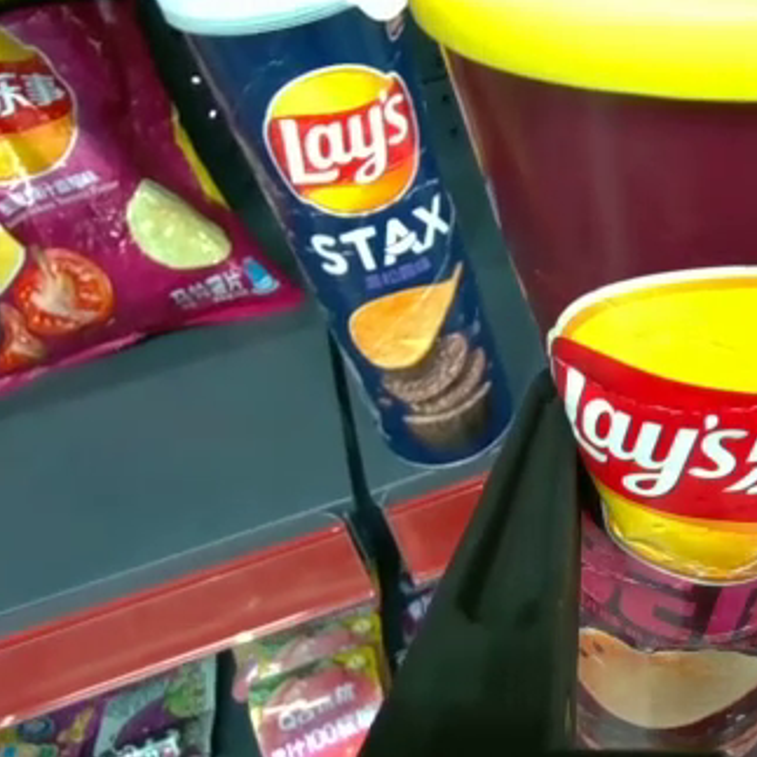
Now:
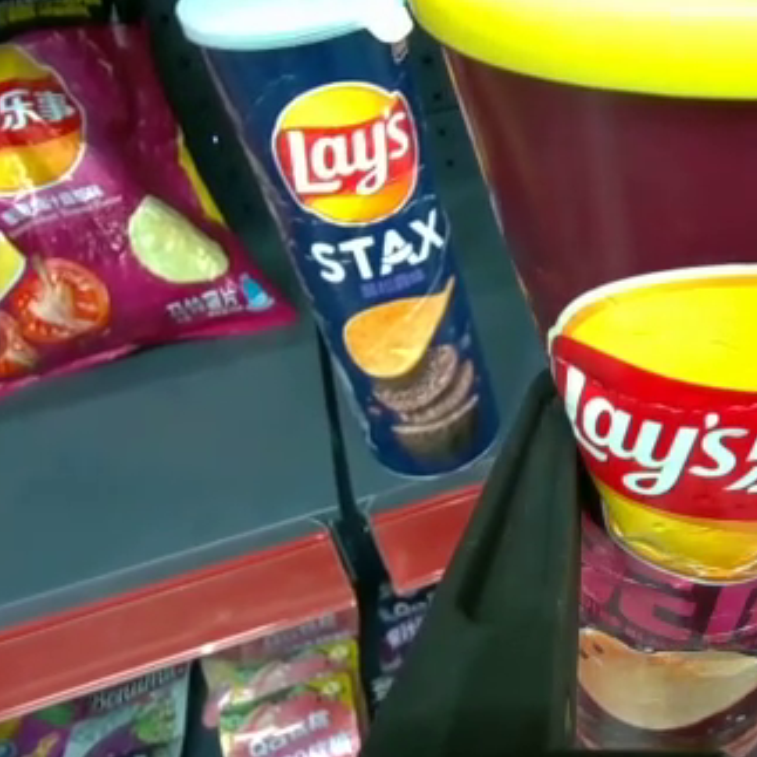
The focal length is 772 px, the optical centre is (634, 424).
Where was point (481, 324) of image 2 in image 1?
[491, 307]
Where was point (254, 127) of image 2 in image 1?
[244, 116]
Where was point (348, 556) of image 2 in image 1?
[364, 546]
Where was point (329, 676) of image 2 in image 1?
[353, 649]
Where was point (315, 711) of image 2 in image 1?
[341, 684]
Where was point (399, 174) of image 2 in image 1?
[399, 160]
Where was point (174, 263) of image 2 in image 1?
[175, 249]
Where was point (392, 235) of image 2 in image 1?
[395, 224]
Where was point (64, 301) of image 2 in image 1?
[66, 291]
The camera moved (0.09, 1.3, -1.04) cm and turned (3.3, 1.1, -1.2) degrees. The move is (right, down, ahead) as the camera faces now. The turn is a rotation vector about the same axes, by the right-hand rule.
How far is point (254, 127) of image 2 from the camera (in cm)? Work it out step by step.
In image 1: (244, 116)
Lens distortion: small
Without the rotation = (244, 116) rotated by (-3.3, -1.1, 1.2) degrees = (240, 156)
Disparity in y = 156 - 127 = 29 px
Pixels from centre = 156 - 424 = -268 px
Depth = (focal length × move down - pixels from centre × move ahead) / disparity = (772 × 1.3 - (-268) × (-1.04)) / 29 = (1003.6 - 278.72) / 29 = 724.88 / 29 = 25.0 cm
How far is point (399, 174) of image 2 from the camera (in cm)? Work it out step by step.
In image 1: (399, 160)
Lens distortion: small
Without the rotation = (399, 160) rotated by (-3.3, -1.1, 1.2) degrees = (392, 202)
Disparity in y = 202 - 174 = 28 px
Pixels from centre = 202 - 424 = -222 px
Depth = (focal length × move down - pixels from centre × move ahead) / disparity = (772 × 1.3 - (-222) × (-1.04)) / 28 = (1003.6 - 230.88) / 28 = 772.72 / 28 = 27.6 cm
